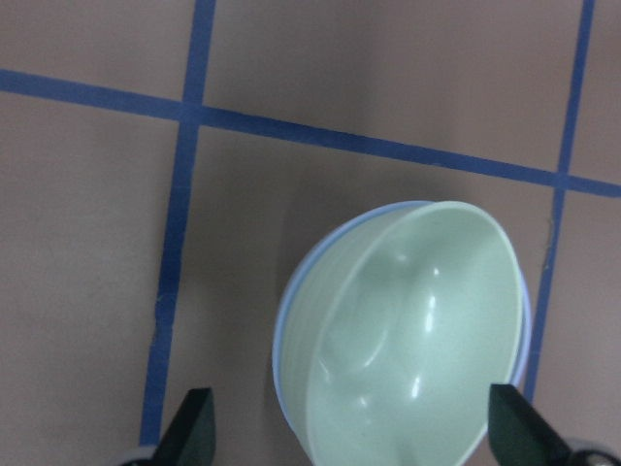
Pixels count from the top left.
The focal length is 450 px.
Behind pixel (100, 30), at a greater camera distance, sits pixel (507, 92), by 2.8 inches.
